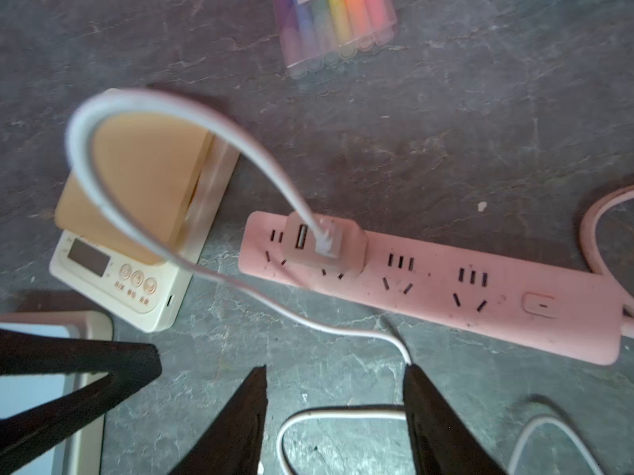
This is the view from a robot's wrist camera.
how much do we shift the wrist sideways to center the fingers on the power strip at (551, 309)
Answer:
Right by 12.0cm.
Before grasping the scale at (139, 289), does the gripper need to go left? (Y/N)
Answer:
Y.
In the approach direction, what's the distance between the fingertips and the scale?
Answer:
Roughly 11.5cm.
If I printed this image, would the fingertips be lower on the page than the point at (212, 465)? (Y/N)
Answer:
N.
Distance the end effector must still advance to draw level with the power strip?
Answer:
Roughly 5.2cm.
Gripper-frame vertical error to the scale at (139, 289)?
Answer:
Down by 5.1cm.
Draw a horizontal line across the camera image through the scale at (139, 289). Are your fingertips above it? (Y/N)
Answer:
N.
